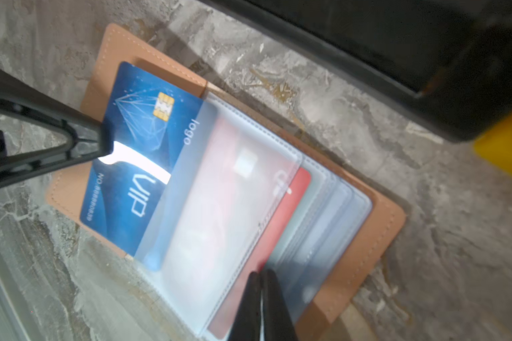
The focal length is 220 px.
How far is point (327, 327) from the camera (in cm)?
8.9
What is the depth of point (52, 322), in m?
0.171
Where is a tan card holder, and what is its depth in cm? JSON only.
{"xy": [122, 48], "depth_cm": 11.2}
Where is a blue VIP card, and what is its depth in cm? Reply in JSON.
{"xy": [158, 120], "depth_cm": 10.5}
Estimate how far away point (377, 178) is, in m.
0.088
